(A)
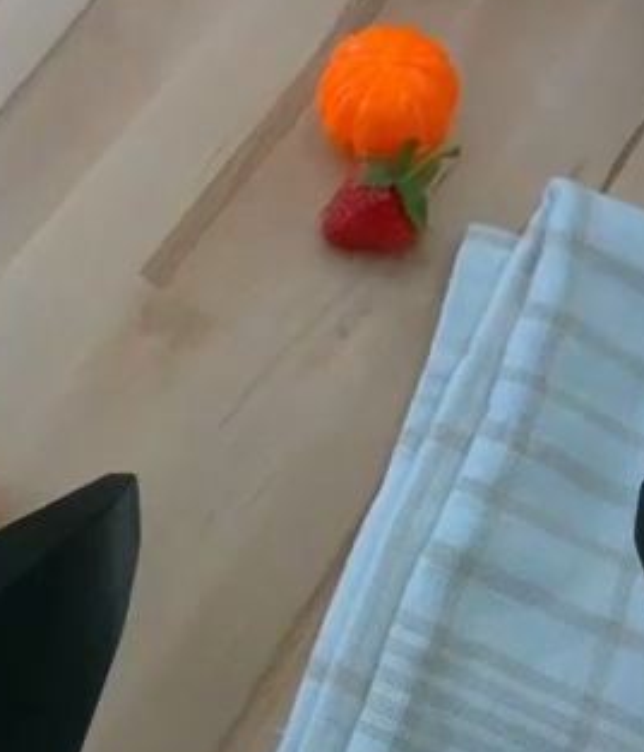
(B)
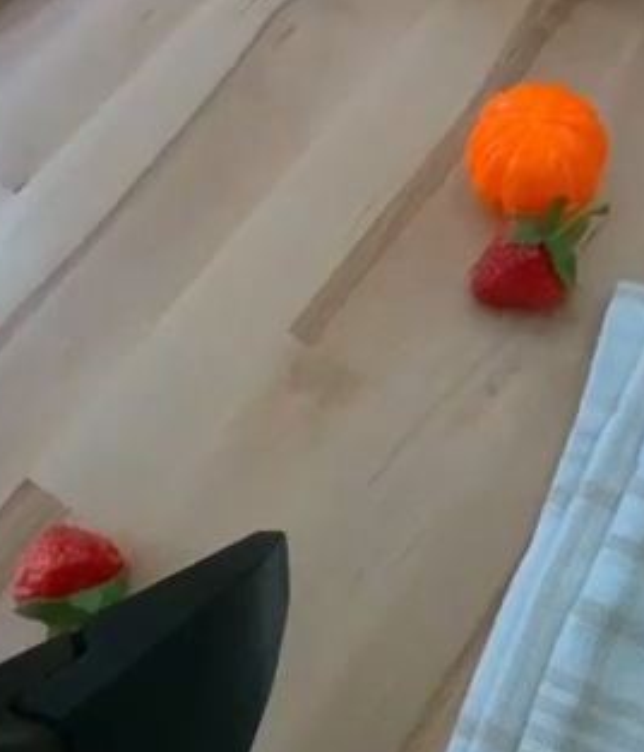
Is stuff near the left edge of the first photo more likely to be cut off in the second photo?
No.
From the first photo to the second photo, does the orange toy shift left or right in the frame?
Right.
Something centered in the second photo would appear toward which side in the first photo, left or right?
Left.
